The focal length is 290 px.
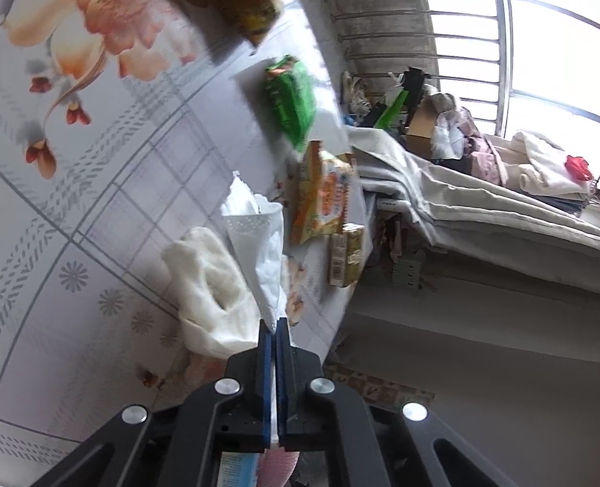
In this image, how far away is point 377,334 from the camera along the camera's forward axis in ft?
5.192

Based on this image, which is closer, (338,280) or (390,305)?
(338,280)

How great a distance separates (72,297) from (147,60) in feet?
0.424

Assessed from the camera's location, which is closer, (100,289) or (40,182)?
(40,182)

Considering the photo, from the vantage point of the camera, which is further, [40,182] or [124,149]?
[124,149]

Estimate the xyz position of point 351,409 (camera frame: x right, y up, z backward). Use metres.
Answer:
(0.015, -0.043, -0.067)

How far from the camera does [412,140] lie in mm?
1223

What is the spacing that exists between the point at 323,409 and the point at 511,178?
1824 mm

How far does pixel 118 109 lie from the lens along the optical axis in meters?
0.113

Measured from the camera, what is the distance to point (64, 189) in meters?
0.097

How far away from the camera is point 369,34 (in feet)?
4.818

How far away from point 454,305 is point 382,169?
2.586ft

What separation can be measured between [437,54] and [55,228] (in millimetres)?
2016

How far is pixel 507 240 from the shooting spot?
87.9 cm

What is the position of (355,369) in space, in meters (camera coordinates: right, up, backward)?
(0.365, -0.782, -1.705)

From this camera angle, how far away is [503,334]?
1069 mm

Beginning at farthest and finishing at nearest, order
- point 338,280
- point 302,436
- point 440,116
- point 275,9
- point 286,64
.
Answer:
point 440,116, point 338,280, point 286,64, point 275,9, point 302,436

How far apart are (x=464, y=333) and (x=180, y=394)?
1.323 metres

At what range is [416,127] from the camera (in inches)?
48.43

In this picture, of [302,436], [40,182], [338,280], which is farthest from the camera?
[338,280]

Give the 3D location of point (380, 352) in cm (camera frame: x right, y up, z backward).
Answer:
(53.1, -68.6, -173.7)

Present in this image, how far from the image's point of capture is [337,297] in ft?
1.399

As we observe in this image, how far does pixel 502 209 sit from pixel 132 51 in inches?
43.58
